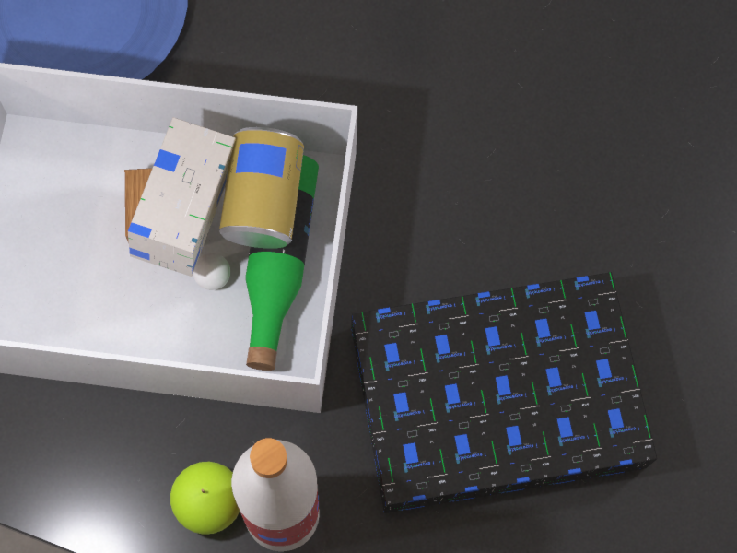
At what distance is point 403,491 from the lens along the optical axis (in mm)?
1338

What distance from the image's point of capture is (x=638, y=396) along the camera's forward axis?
1375mm

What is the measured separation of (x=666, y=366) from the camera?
1442 mm

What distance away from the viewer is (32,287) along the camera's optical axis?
57.12 inches

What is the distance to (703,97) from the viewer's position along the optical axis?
154.6 centimetres

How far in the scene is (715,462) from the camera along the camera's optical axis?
1409 millimetres

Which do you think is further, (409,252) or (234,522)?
(409,252)

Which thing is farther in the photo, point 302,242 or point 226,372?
point 302,242

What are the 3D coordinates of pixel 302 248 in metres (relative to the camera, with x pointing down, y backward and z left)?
(-0.030, -1.425, 0.070)

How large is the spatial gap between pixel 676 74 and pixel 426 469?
560 mm

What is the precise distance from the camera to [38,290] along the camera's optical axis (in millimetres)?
1450

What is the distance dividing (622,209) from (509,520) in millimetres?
370

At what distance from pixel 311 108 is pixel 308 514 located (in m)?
0.429

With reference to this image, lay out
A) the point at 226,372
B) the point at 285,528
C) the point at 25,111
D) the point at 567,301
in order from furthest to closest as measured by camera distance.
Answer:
the point at 25,111, the point at 567,301, the point at 226,372, the point at 285,528

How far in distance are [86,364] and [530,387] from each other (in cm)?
44.8

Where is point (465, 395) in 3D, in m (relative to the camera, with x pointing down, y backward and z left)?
(0.121, -1.371, -0.099)

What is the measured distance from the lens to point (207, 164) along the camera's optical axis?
135.5 centimetres
